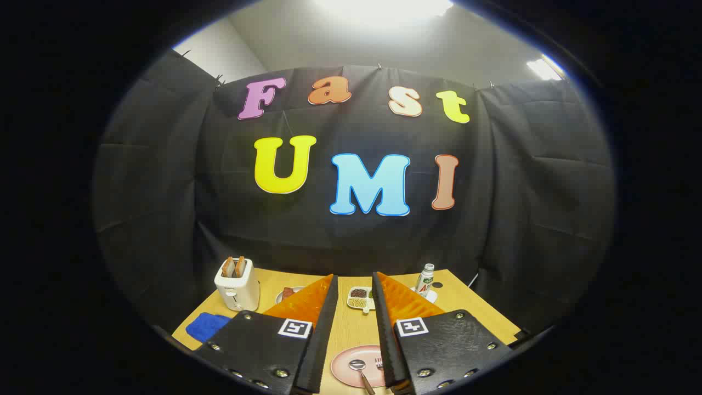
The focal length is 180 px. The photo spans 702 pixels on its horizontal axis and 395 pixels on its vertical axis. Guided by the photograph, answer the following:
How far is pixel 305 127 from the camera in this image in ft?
2.273

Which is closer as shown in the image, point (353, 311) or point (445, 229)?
point (353, 311)

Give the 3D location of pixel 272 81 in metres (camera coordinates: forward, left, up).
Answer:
(0.638, 0.439, 0.718)

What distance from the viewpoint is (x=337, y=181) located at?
0.729 m

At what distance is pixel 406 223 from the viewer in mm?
777

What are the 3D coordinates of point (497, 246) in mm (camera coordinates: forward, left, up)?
(715, -797, -301)

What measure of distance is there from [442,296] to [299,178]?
0.874 meters

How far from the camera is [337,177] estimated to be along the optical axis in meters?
0.727

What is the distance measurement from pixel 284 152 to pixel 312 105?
28.9 centimetres

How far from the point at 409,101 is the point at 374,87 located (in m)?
0.193

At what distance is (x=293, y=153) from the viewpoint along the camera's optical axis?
0.702 metres

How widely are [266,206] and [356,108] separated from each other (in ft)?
2.110

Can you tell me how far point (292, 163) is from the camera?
2.312 ft

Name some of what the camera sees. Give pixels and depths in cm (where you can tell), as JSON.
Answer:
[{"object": "blue cloth", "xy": [205, 324]}, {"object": "fork", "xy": [379, 361]}, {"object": "wooden table", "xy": [351, 328], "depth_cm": 42.6}, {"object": "small bottle", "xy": [424, 278], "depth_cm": 56.1}, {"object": "white toaster", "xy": [235, 286], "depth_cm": 38.5}, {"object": "metal spoon", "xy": [358, 366]}]

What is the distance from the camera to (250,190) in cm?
69.4

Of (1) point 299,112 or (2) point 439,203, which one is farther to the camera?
(2) point 439,203

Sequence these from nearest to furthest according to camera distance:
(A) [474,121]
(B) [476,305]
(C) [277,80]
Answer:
1. (B) [476,305]
2. (C) [277,80]
3. (A) [474,121]

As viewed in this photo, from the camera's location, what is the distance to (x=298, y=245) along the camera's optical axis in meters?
0.740
